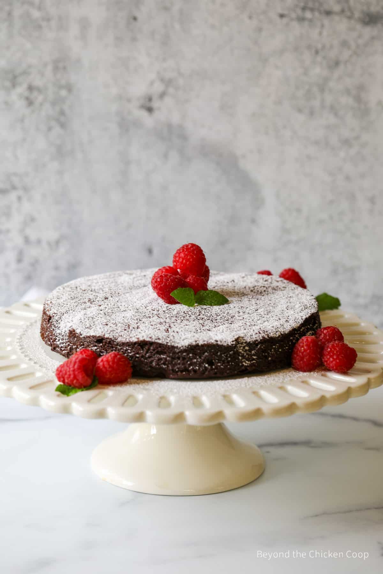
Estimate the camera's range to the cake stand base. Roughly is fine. 688mm
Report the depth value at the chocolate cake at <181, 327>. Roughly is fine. 660mm
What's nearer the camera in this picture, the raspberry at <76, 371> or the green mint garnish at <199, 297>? the raspberry
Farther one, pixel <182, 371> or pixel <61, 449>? pixel <61, 449>
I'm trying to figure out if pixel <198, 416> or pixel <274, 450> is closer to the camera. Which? pixel <198, 416>
